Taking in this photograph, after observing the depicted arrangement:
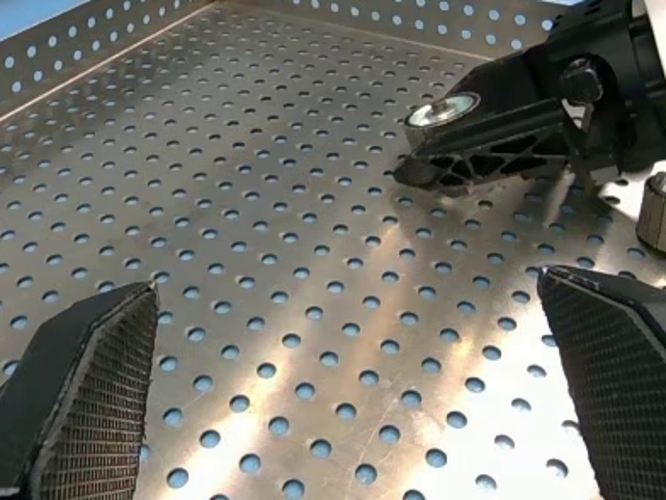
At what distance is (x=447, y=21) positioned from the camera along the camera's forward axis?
1.258 feet

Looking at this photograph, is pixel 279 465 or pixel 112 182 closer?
pixel 279 465

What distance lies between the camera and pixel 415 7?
38.8 centimetres

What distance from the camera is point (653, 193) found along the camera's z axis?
256 millimetres

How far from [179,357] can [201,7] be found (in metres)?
0.301

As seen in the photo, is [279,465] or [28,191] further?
[28,191]

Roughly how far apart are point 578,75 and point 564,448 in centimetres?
12.4

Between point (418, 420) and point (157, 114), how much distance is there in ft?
0.698

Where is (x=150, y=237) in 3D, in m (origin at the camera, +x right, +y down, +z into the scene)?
(-0.073, -0.005, 0.266)

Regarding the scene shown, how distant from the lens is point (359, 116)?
1.102 ft

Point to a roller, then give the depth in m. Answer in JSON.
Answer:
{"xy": [444, 111], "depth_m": 0.286}

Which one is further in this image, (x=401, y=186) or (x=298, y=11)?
(x=298, y=11)

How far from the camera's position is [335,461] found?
0.638ft

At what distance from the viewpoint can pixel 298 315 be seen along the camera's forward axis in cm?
23.6

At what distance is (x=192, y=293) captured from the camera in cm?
24.5

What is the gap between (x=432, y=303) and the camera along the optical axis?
241mm

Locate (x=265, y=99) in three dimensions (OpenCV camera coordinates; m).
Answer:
(-0.036, -0.080, 0.351)

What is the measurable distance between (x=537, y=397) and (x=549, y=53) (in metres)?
0.128
